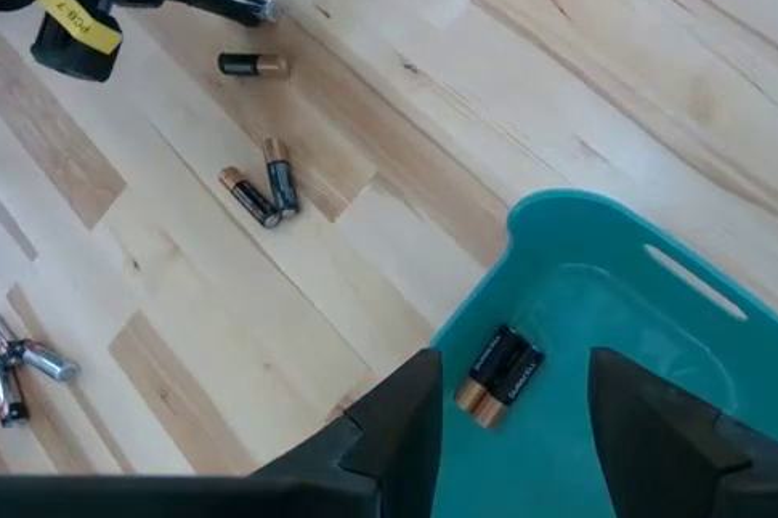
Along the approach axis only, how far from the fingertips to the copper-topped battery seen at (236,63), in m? The axial distance from the jaws to the copper-topped battery seen at (236,63) is 0.270 m.
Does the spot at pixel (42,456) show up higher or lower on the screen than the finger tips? The spot at pixel (42,456) is lower in the picture.
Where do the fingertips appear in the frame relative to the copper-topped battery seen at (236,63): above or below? In the frame, the fingertips are below the copper-topped battery seen at (236,63).
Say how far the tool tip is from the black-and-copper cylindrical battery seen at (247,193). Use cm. The gap from the gripper tips to the black-and-copper cylindrical battery seen at (247,193) is around 27.5 cm.
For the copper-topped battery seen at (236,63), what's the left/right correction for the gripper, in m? Laterally, the copper-topped battery seen at (236,63) lies away from the gripper tips by 0.158 m to the left.
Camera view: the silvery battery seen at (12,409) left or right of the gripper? In this image, the silvery battery seen at (12,409) sits on the gripper's left.
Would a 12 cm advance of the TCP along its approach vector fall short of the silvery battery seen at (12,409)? yes
